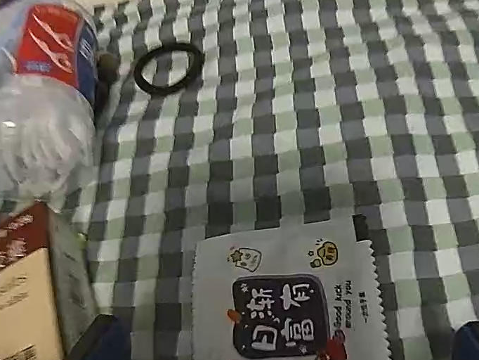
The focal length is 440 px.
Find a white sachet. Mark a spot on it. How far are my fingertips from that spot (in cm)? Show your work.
Where the fingertips would meet: pixel (296, 321), depth ≈ 12.9 cm
White sachet: pixel (286, 308), depth ≈ 14.2 cm
Ahead = object depth − fingertip depth = 14.2 − 12.9 = 1.3 cm
Right of the fingertips ≈ -0.3 cm
Down from the fingertips ≈ -0.1 cm
Distance = √(ahead² + right² + down²) = √(1.3² + (-0.3)² + (-0.1)²) = 1.3 cm
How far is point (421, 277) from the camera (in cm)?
14.7
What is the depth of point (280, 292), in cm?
14.5
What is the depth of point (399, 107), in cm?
18.4
